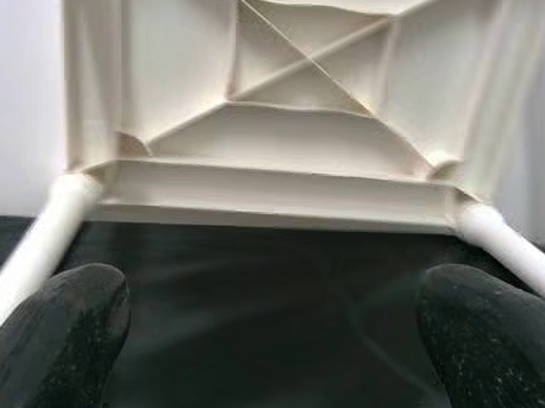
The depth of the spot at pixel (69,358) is 65 mm.
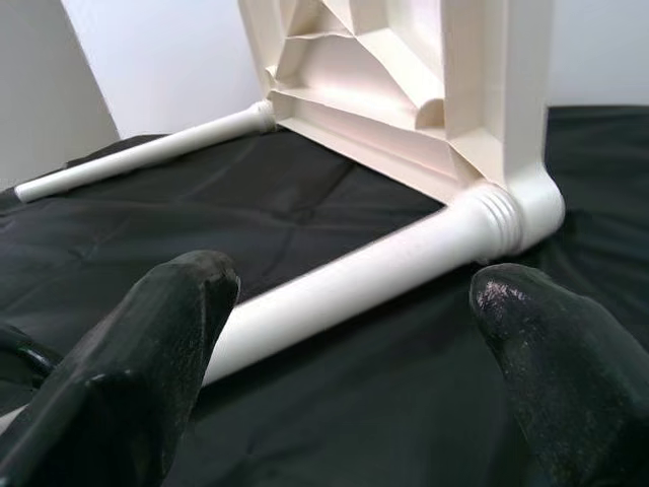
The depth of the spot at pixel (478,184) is 258 mm.
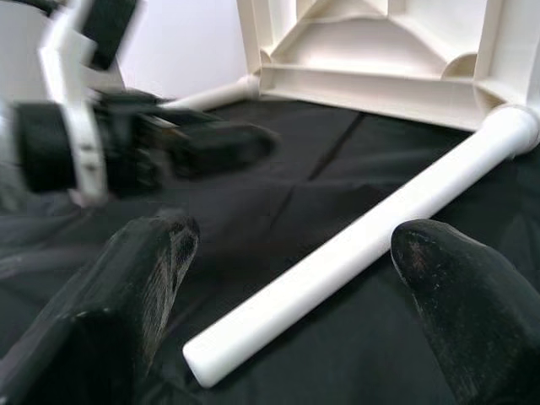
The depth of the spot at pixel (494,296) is 63 mm.
